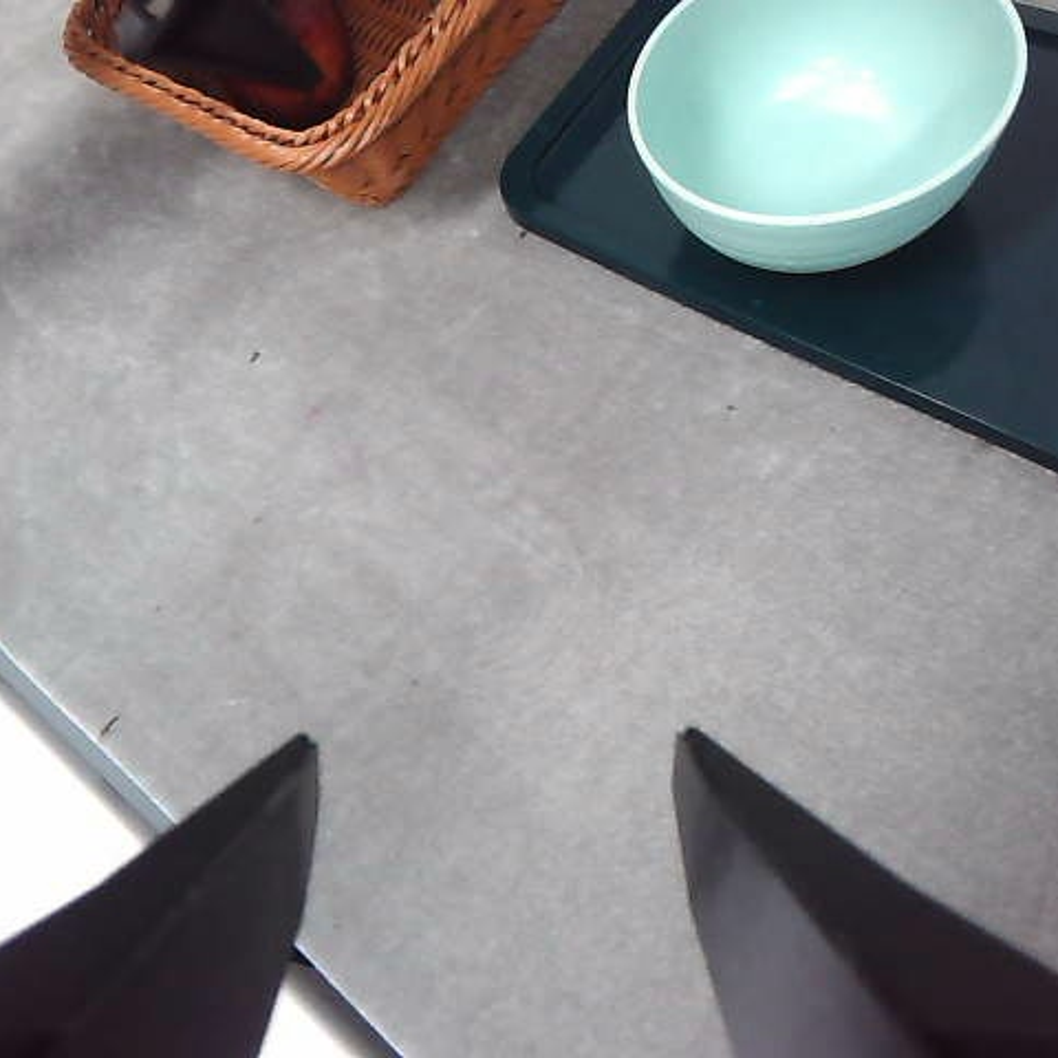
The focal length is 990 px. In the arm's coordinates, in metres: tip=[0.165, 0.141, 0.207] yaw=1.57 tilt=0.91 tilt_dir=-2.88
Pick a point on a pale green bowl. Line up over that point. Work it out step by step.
Pale green bowl: pixel (810, 131)
Spot straight below the gripper: (704, 934)
Offset right in the image ~ 0.068 m
Offset up in the image ~ 0.274 m
Image right, in the arm's axes = (cos(yaw), sin(yaw)) = (cos(1.57), sin(1.57)) = (0.001, 1.000)
Image up, in the arm's axes = (-sin(yaw), cos(yaw)) = (-1.000, 0.001)
Move = offset right * image right + offset up * image up = 0.068 * (0.001, 1.000) + 0.274 * (-1.000, 0.001) = (-0.274, 0.068) m
New position = tip + move = (0.165, 0.141) + (-0.274, 0.068) = (-0.109, 0.209) m
Distance to move = sqrt((-0.274)**2 + 0.068**2) = 0.282 m
Already lined up (within 0.02 m)? 0.282 >= 0.02, so no
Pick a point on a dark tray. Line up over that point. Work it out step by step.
Dark tray: pixel (1019, 325)
Spot straight below the gripper: (704, 934)
Offset right in the image ~ 0.119 m
Offset up in the image ~ 0.178 m
Image right, in the arm's axes = (cos(yaw), sin(yaw)) = (cos(1.57), sin(1.57)) = (0.001, 1.000)
Image up, in the arm's axes = (-sin(yaw), cos(yaw)) = (-1.000, 0.001)
Move = offset right * image right + offset up * image up = 0.119 * (0.001, 1.000) + 0.178 * (-1.000, 0.001) = (-0.178, 0.119) m
New position = tip + move = (0.165, 0.141) + (-0.178, 0.119) = (-0.013, 0.260) m
Distance to move = sqrt((-0.178)**2 + 0.119**2) = 0.214 m
Already lined up (within 0.02 m)? 0.214 >= 0.02, so no
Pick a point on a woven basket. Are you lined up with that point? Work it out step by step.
Woven basket: pixel (426, 56)
Spot straight below the gripper: (704, 934)
Offset right in the image ~ -0.063 m
Offset up in the image ~ 0.296 m
Image right, in the arm's axes = (cos(yaw), sin(yaw)) = (cos(1.57), sin(1.57)) = (0.001, 1.000)
Image up, in the arm's axes = (-sin(yaw), cos(yaw)) = (-1.000, 0.001)
Move = offset right * image right + offset up * image up = -0.063 * (0.001, 1.000) + 0.296 * (-1.000, 0.001) = (-0.296, -0.063) m
New position = tip + move = (0.165, 0.141) + (-0.296, -0.063) = (-0.131, 0.078) m
Distance to move = sqrt((-0.296)**2 + (-0.063)**2) = 0.303 m
Lined up (within 0.02 m)? 0.303 >= 0.02, so no
